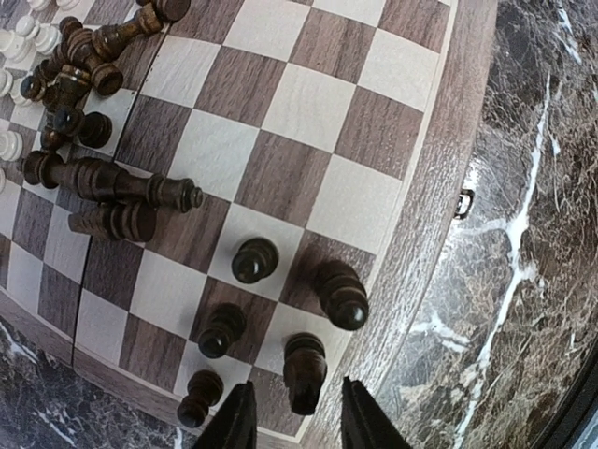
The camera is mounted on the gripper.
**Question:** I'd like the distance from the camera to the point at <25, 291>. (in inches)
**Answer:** 5.1 inches or so.

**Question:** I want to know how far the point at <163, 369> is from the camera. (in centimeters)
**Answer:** It's 12.7 centimeters away.

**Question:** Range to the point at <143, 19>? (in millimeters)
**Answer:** About 108 millimeters from the camera.

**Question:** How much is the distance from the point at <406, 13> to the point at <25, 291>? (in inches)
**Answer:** The distance is about 9.2 inches.

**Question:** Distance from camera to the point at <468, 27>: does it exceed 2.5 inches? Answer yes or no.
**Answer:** Yes

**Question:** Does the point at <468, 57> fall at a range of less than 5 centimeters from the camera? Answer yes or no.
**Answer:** No

